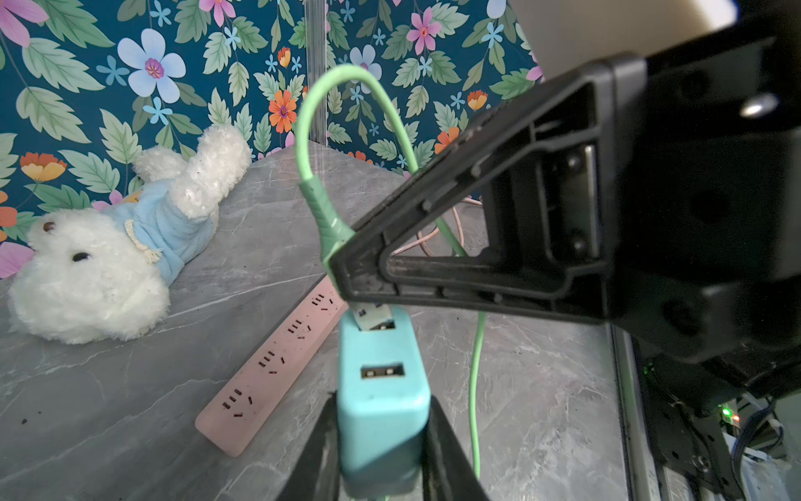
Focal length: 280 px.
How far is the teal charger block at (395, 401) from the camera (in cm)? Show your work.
True span ≈ 2.4 cm
Edge pixels: (337, 403), (430, 400)
Span in the image = sqrt((430 - 337)^2 + (403 - 400)^2) = 93 px
Depth = focal length * true span / span in the image = 280 * 2.4 / 93 = 7.2 cm
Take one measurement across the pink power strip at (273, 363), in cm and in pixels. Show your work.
True span ≈ 4.9 cm
Edge pixels: (258, 349), (294, 381)
Span in the image = sqrt((294 - 258)^2 + (381 - 349)^2) = 48 px
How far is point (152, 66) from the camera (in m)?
0.410
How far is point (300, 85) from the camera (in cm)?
66.0
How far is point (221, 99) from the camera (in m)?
0.515
